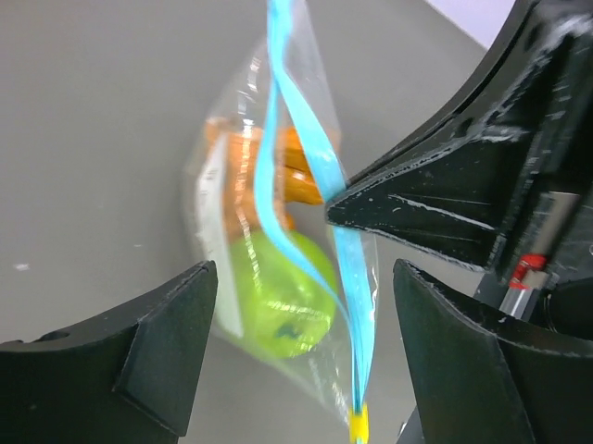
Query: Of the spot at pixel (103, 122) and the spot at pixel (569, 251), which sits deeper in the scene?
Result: The spot at pixel (103, 122)
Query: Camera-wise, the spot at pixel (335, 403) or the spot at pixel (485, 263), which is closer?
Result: The spot at pixel (485, 263)
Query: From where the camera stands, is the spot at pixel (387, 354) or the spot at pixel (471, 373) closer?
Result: The spot at pixel (471, 373)
